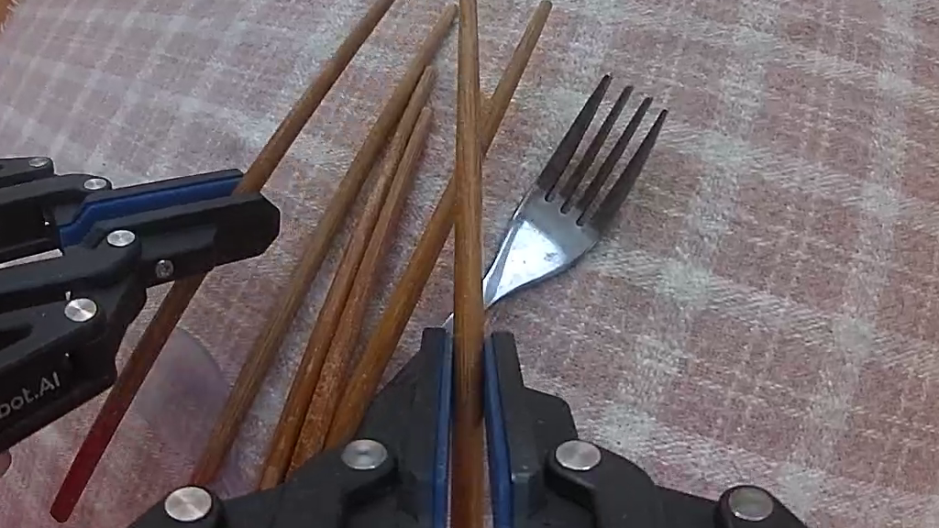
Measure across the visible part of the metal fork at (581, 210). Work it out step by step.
True span ≈ 2.4 cm
Edge pixels: (536, 181), (609, 229)
Span in pixels = √((609 - 536)² + (229 - 181)²) = 87 px
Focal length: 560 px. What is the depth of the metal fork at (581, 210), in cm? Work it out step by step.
Depth = focal length · true span / span in pixels = 560 · 2.4 / 87 = 15.4 cm
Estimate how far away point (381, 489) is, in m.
0.075
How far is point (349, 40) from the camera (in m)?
0.193
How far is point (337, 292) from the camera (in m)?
0.154
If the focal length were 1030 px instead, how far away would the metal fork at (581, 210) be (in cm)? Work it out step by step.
Depth = focal length · true span / span in pixels = 1030 · 2.4 / 87 = 28.4 cm
